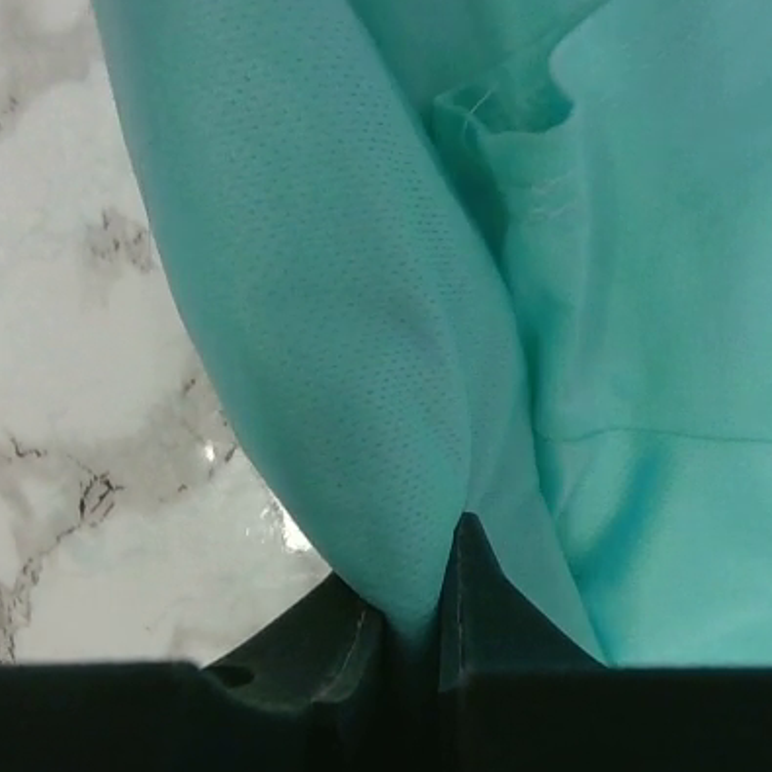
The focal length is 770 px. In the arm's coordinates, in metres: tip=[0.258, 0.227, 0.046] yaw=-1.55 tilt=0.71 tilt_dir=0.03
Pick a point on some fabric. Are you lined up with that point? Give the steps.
Fabric: at (655, 264)
Going straight down, the gripper lands at: (433, 494)
Gap right in the image: about 0.049 m
Gap up in the image: about 0.051 m
Image right, in the arm's axes = (cos(yaw), sin(yaw)) = (cos(-1.55), sin(-1.55)) = (0.021, -1.000)
Image up, in the arm's axes = (-sin(yaw), cos(yaw)) = (1.000, 0.021)
Move = gap right * image right + gap up * image up = 0.049 * (0.021, -1.000) + 0.051 * (1.000, 0.021) = (0.052, -0.048) m
Target = tip + move = (0.258, 0.227) + (0.052, -0.048) = (0.310, 0.179) m
Length of the move = sqrt(0.052^2 + (-0.048)^2) = 0.071 m
Lined up (within 0.02 m)? 0.071 >= 0.02, so no
